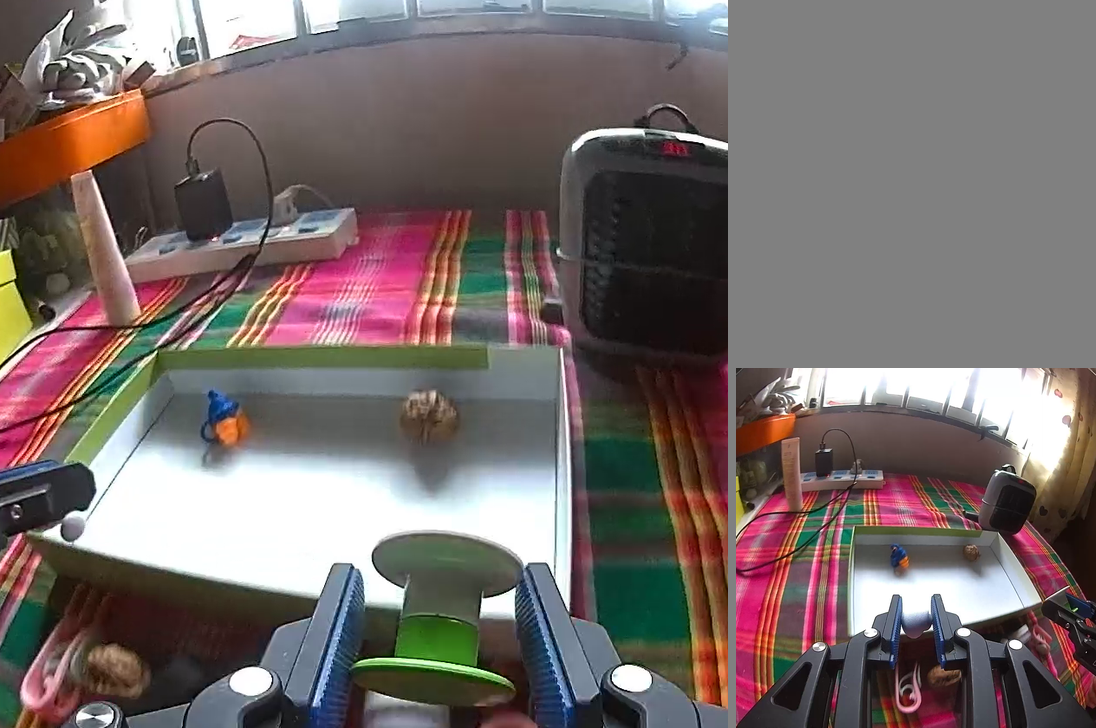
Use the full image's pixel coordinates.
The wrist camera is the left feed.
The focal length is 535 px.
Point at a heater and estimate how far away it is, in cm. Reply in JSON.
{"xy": [667, 249], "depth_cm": 24.4}
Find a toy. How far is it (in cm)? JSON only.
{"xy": [223, 422], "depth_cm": 26.7}
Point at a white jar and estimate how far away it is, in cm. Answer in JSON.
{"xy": [406, 725], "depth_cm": 14.2}
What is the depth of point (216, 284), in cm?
43.0
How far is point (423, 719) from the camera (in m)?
0.144
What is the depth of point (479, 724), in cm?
16.1
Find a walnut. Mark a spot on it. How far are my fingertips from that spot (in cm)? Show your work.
Where the fingertips would meet: at (438, 591), depth ≈ 12.9 cm
Walnut: at (428, 417), depth ≈ 24.7 cm
Ahead = object depth - fingertip depth = 24.7 - 12.9 = 11.8 cm
Right of the fingertips ≈ -0.4 cm
Down from the fingertips ≈ -4.9 cm
Total distance = √(ahead² + right² + down²) = √(11.8² + (-0.4)² + (-4.9)²) = 12.8 cm
